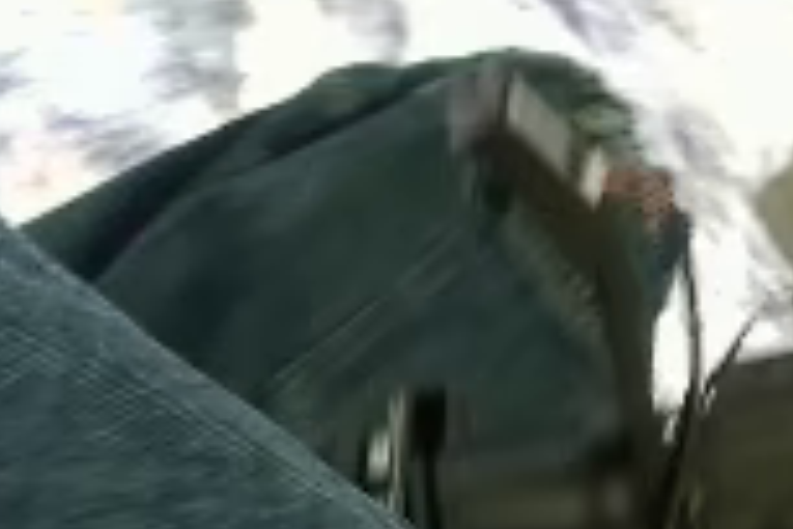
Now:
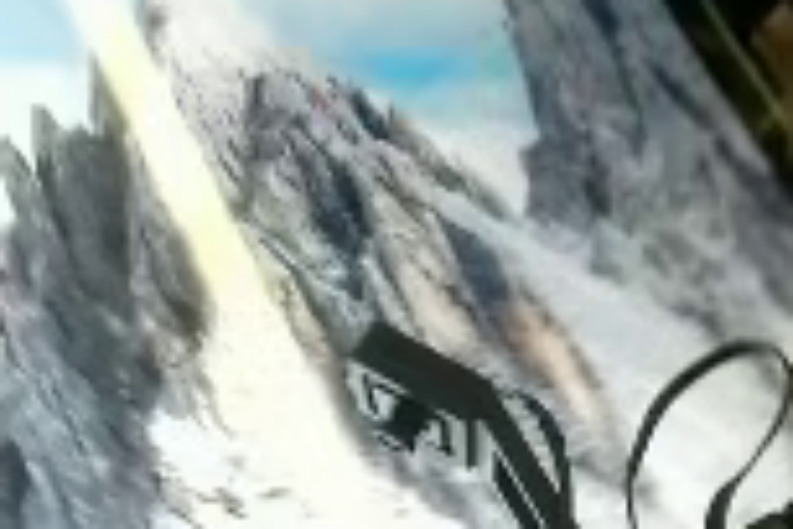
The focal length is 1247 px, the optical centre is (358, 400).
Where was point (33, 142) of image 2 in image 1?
out of view
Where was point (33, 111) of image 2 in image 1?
out of view
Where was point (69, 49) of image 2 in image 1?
out of view
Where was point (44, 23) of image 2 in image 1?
out of view
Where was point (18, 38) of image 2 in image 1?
out of view
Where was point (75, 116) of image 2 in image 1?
out of view
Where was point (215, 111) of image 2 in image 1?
out of view
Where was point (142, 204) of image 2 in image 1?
out of view
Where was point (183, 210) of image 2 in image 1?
out of view
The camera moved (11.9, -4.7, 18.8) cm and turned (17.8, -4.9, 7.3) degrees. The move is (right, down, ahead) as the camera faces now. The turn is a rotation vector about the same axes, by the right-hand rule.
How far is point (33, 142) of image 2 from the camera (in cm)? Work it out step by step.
Same point in image 1: out of view, so can't triangulate
Estimated depth ≈ 50.3 cm
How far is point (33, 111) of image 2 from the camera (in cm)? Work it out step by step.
Same point in image 1: out of view, so can't triangulate
Estimated depth ≈ 51.1 cm
